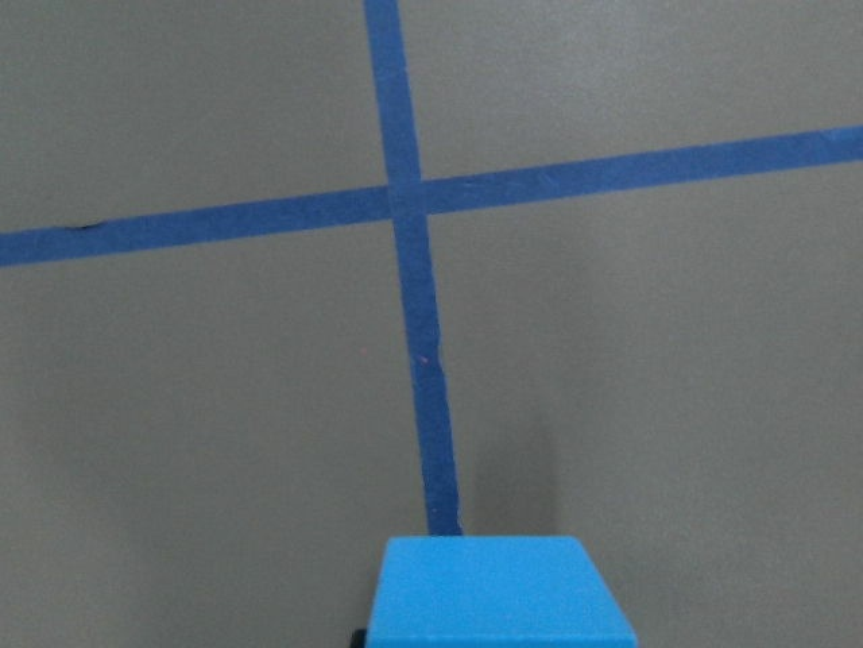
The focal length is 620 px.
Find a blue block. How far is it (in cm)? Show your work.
Location: (451, 590)
Edges: (378, 591), (608, 591)
Span in pixels = 608 - 378 = 230 px
Actual span ≈ 4.6 cm
Distance from the camera = focal length * actual span / span in pixels = 620 * 4.6 / 230 = 12.4 cm
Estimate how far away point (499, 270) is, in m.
0.182
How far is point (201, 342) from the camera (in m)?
0.185
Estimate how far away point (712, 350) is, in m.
0.181
